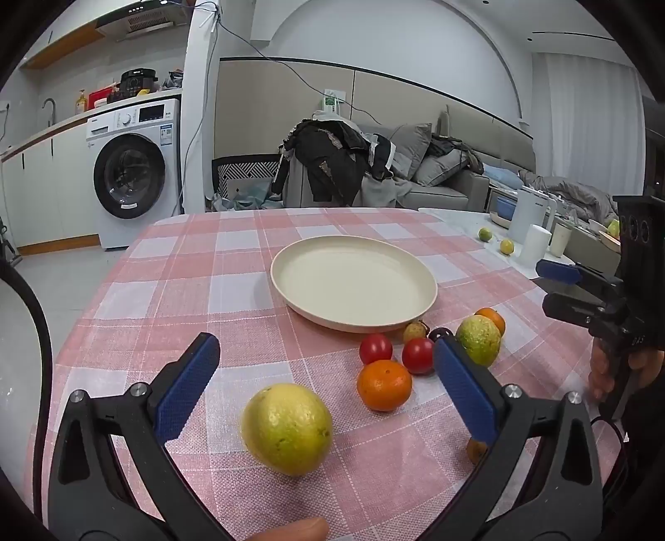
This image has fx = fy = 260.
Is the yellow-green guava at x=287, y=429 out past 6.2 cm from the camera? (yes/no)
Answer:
Yes
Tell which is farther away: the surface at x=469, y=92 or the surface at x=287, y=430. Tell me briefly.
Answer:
the surface at x=469, y=92
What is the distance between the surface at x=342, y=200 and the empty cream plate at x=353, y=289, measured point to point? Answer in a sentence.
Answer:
My estimate is 97.8 cm.
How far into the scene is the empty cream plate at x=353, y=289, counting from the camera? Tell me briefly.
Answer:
Around 30.2 cm.
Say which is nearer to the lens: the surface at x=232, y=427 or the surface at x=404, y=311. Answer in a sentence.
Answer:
Pretty sure it's the surface at x=232, y=427.
